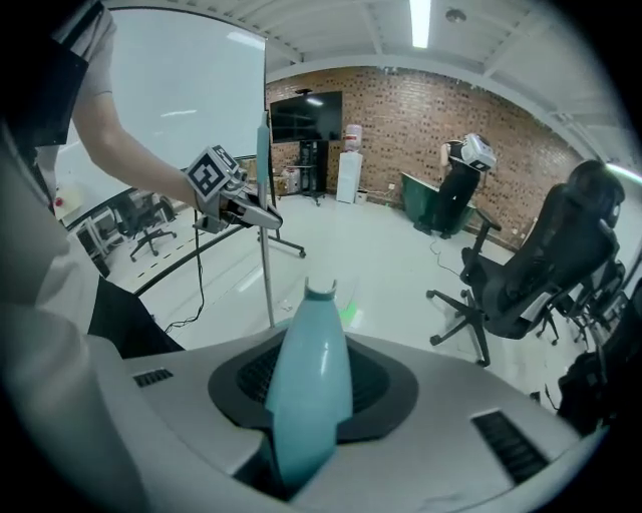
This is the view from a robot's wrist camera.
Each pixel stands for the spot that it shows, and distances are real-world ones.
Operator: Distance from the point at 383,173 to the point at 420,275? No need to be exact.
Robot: About 2.0 m
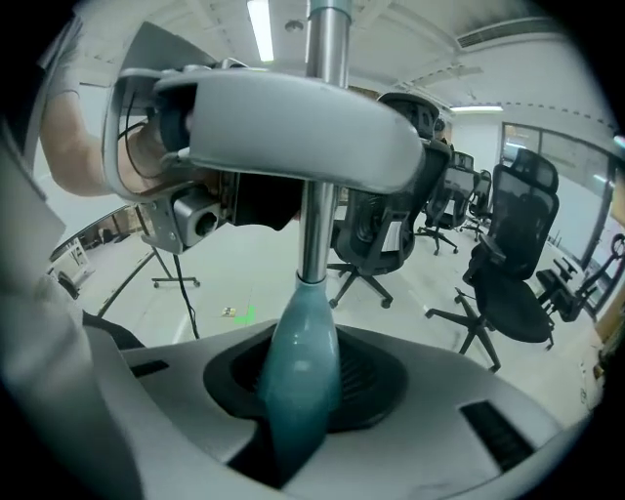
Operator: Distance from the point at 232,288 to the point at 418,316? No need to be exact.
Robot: About 1.4 m
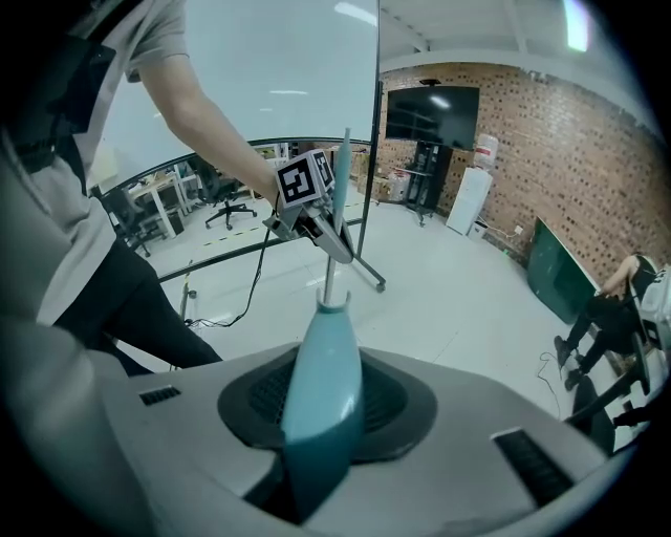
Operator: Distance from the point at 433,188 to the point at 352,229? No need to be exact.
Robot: About 1.5 m
